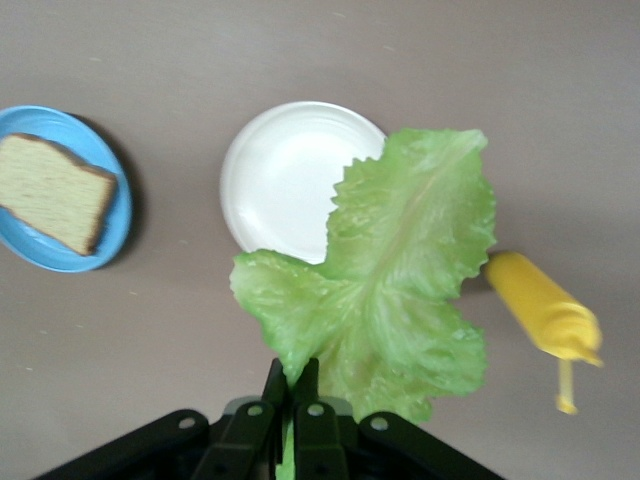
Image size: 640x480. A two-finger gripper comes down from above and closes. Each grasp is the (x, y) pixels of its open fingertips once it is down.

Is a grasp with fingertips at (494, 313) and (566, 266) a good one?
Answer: No

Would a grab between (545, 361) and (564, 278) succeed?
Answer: Yes

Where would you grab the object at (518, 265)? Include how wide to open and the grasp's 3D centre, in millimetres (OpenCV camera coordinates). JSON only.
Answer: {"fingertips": [[519, 343], [592, 296]], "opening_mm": 67, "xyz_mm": [189, 64, 312]}

